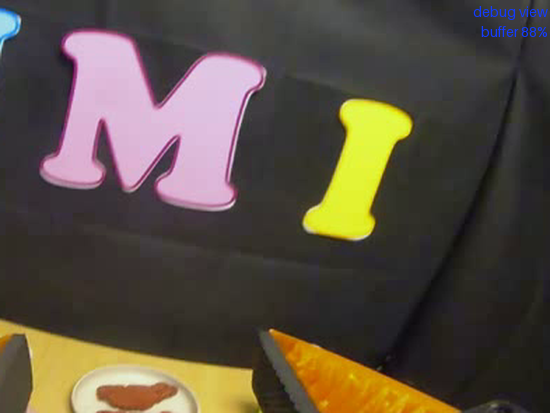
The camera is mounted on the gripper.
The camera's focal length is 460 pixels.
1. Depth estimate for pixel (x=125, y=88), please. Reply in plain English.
Its depth is about 719 mm.
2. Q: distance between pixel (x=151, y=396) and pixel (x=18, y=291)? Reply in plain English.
Around 367 mm, point to point.
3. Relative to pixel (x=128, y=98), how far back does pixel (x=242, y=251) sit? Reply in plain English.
Looks like 141 mm.
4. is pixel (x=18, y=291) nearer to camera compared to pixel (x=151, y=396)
Nope.
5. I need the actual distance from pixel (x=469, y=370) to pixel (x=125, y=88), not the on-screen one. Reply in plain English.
It comes to 974 mm.
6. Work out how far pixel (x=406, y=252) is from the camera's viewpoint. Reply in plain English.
Pixel (x=406, y=252) sits about 967 mm away.
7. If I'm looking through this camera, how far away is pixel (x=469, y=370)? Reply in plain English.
Close to 902 mm.
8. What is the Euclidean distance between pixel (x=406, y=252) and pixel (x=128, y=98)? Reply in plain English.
It's about 670 mm.
